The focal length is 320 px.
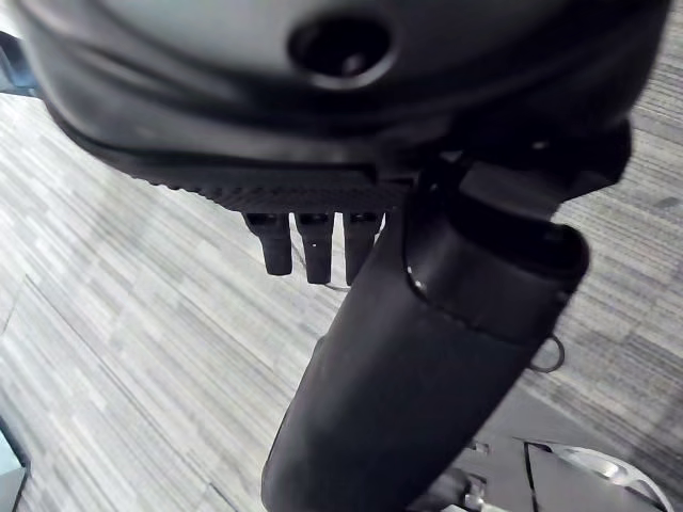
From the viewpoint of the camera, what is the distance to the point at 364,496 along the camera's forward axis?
85mm

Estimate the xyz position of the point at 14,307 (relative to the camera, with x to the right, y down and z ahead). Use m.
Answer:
(-1.151, 0.125, 1.070)

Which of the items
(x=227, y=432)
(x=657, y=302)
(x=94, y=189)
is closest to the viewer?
(x=657, y=302)

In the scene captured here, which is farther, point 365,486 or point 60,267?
point 60,267

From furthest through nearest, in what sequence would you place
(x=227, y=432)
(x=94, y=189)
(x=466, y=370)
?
(x=94, y=189) > (x=227, y=432) > (x=466, y=370)

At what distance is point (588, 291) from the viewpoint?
0.506 m

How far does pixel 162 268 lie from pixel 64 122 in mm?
930

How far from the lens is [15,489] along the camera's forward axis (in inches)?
39.50

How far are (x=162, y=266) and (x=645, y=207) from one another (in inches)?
40.29

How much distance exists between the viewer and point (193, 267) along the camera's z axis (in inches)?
32.41

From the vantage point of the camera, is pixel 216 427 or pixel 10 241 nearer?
pixel 216 427

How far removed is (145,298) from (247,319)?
338mm

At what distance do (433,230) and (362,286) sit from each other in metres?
0.022

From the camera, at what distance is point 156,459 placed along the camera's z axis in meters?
0.852

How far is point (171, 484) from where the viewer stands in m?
0.833

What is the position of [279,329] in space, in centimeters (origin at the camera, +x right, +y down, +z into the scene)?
(-17.7, 13.4, 73.4)

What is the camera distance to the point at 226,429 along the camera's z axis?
78.4 centimetres

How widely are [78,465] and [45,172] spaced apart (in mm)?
920

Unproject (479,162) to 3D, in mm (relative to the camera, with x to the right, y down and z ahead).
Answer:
(24, -21, 63)

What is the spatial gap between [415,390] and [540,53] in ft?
0.212

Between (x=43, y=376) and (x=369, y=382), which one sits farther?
(x=43, y=376)

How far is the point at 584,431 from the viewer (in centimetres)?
51.9

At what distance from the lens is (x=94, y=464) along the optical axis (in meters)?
0.929
